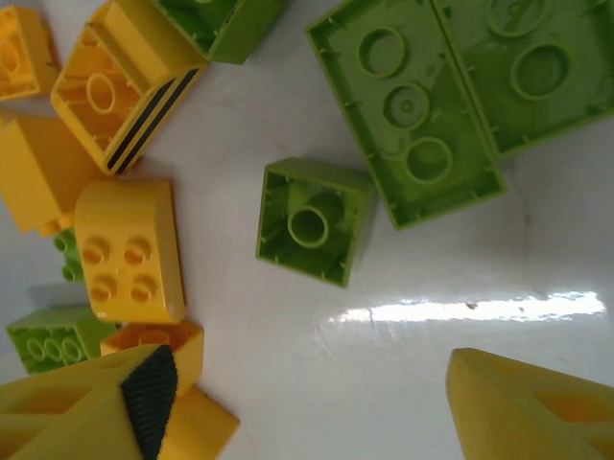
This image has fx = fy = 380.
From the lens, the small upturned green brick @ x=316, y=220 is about 12.1 cm away.
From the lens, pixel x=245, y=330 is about 16.8 cm away.
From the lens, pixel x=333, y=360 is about 15.4 cm away.
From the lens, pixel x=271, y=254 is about 12.2 cm away.
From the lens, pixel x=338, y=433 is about 16.6 cm away.
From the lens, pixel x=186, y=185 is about 15.4 cm away.
